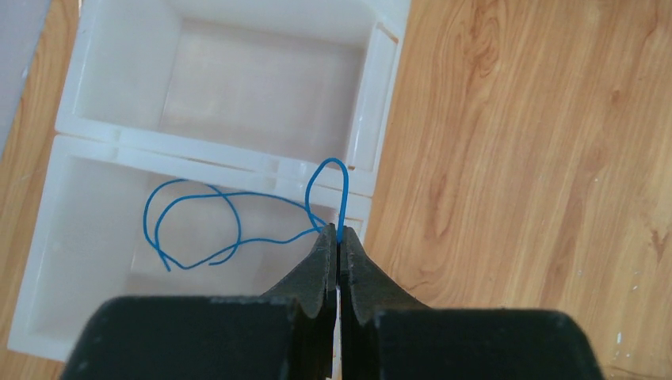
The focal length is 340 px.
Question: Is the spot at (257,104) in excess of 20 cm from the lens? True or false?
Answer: true

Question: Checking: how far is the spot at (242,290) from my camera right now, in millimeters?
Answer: 256 mm

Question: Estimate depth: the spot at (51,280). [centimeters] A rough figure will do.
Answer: 19 cm

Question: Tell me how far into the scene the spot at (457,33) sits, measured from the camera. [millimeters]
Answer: 258 mm

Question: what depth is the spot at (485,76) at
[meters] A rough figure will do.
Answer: 0.26 m

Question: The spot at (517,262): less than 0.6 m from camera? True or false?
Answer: true

